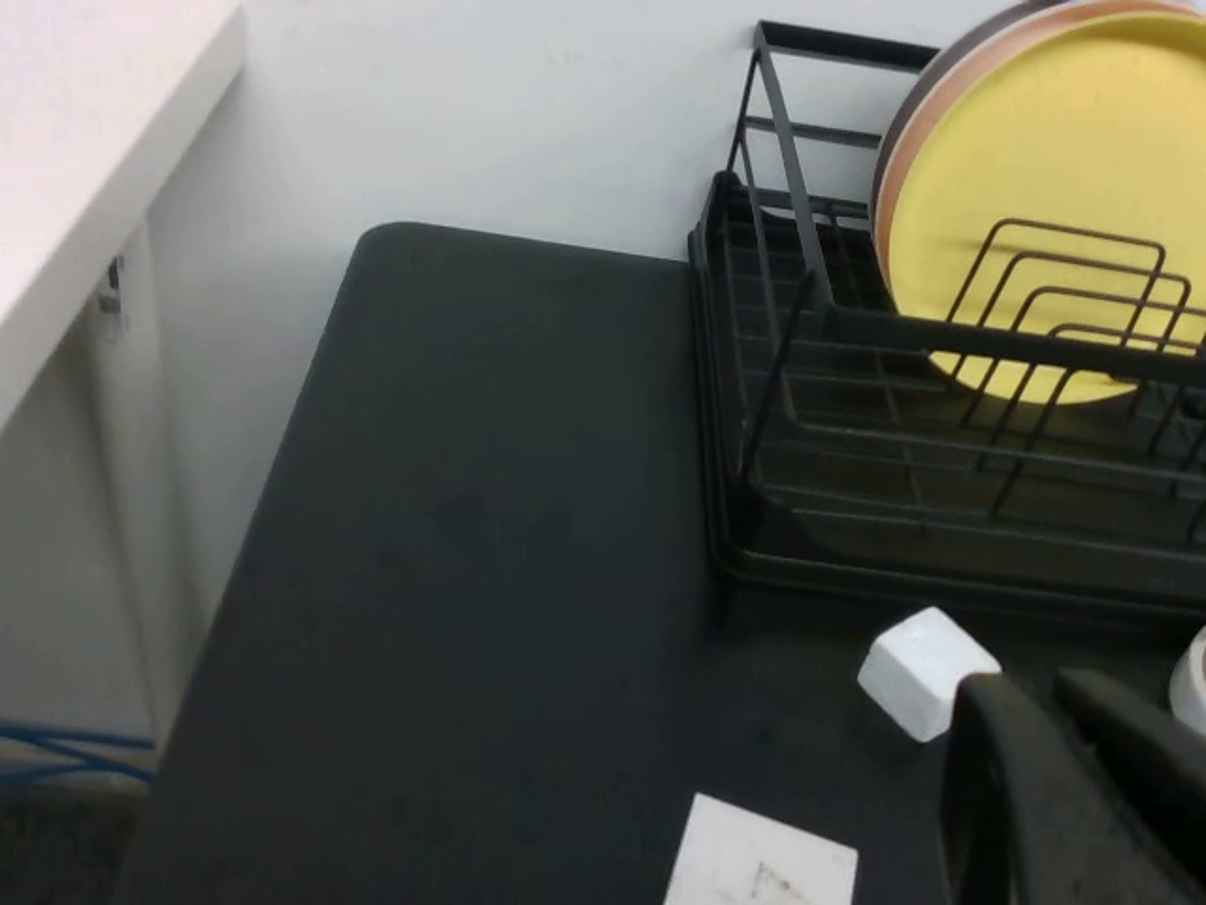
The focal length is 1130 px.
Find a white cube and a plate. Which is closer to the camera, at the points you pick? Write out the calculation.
White cube: at (924, 672), depth: about 42.2 cm
Plate: at (1065, 227), depth: about 57.6 cm
Comparison: 42.2 < 57.6
Closer to the camera: white cube
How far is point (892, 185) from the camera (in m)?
0.552
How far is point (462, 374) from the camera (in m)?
0.582
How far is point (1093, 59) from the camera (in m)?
0.531
